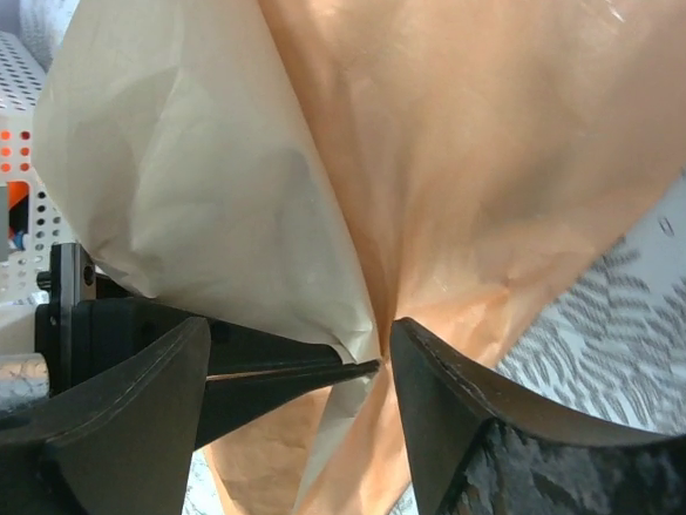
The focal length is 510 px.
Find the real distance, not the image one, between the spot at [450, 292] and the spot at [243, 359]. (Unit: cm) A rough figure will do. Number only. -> 8
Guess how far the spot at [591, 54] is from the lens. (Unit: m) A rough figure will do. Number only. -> 0.16
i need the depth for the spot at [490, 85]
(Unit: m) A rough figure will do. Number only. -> 0.18
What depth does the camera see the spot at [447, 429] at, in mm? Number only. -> 93
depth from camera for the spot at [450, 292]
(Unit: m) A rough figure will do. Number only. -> 0.20
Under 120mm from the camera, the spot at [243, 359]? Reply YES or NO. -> NO
